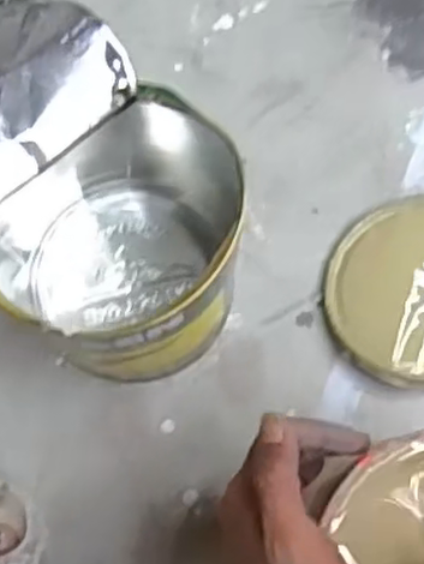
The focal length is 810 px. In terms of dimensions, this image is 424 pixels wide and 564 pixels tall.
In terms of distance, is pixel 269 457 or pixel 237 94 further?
pixel 237 94

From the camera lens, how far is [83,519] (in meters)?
0.633

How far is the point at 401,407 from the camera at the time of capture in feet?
2.161

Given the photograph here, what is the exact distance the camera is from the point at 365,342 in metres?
0.656

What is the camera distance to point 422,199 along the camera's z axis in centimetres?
69.3

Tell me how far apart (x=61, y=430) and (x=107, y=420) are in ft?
0.125

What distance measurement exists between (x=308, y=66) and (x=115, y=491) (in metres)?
0.398

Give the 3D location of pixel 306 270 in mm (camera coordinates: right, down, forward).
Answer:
(79, -9, 683)

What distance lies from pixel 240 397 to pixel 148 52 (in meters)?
0.311

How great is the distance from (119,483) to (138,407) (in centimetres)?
6.3

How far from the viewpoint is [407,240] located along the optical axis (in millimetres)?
677

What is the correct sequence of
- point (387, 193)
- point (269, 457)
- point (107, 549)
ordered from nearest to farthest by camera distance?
point (269, 457)
point (107, 549)
point (387, 193)

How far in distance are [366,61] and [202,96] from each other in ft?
0.478

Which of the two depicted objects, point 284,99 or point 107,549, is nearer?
point 107,549

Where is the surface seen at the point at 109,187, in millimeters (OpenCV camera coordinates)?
(-84, -76, 664)

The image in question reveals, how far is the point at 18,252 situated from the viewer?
64.2cm

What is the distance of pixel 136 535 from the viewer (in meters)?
0.629

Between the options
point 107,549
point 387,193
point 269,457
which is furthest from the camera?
point 387,193

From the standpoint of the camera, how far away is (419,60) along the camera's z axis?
0.727 meters

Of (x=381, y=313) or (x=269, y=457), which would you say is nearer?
(x=269, y=457)

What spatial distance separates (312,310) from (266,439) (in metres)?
0.279

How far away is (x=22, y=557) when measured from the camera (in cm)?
57.6

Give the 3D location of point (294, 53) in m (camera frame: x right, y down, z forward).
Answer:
(0.071, -0.198, 0.727)
